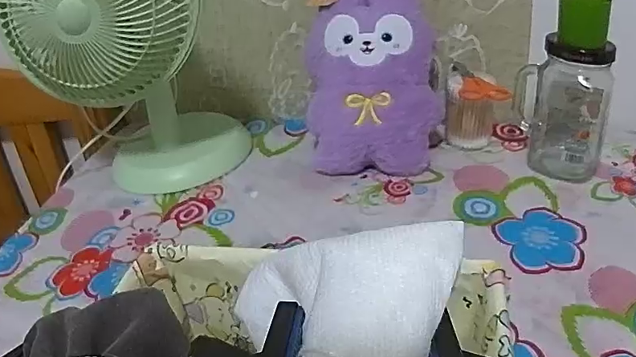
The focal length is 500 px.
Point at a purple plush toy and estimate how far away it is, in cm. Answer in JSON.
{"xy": [369, 49], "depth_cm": 48.0}
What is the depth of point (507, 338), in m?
0.20
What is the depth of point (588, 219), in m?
0.42
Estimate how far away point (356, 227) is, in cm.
43.5
